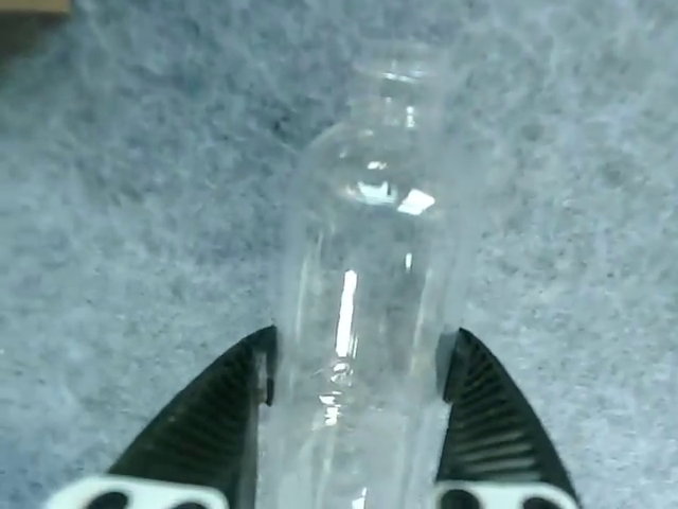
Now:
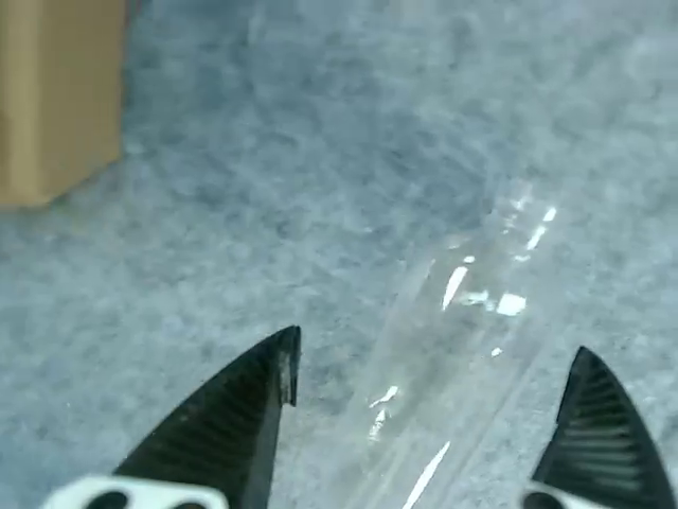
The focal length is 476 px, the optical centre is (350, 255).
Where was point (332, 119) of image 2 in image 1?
out of view
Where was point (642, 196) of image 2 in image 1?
out of view
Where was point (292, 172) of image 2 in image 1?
[298, 48]
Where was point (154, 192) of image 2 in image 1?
[116, 68]
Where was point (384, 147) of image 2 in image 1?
[420, 18]
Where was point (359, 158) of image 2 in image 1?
[387, 32]
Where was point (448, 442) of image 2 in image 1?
hidden
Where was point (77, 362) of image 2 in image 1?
[14, 298]
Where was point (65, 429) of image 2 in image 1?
out of view
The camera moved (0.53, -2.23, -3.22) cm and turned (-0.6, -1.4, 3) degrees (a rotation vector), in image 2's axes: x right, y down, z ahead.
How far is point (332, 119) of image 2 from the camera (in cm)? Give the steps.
Same point in image 1: out of view, so can't triangulate
Depth ≈ 13.2 cm
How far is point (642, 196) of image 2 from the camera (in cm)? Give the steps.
Same point in image 1: out of view, so can't triangulate
Depth ≈ 13.6 cm
